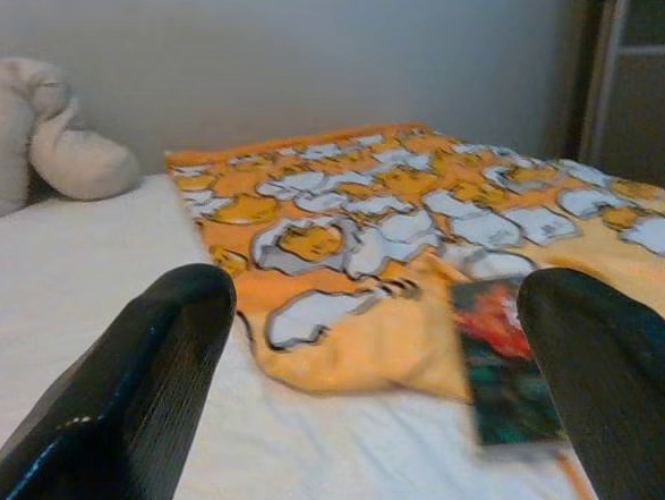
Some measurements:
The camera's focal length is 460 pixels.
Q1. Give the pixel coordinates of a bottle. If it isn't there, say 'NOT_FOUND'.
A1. NOT_FOUND

